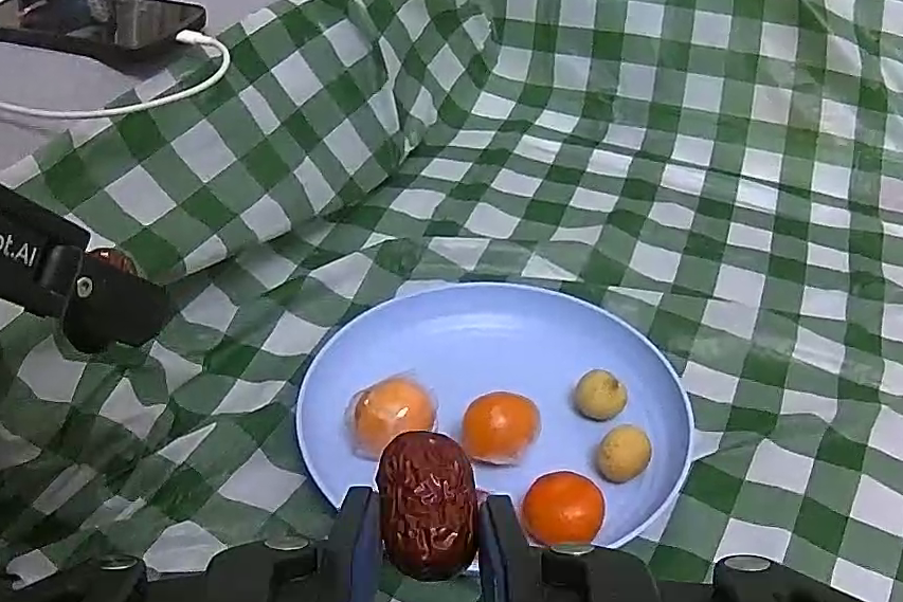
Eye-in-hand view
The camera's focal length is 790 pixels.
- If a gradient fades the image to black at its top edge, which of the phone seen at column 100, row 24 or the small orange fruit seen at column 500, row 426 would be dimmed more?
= the phone
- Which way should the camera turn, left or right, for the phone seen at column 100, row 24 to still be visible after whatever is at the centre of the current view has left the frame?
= left
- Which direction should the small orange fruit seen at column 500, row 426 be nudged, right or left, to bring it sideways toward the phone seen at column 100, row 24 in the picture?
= left
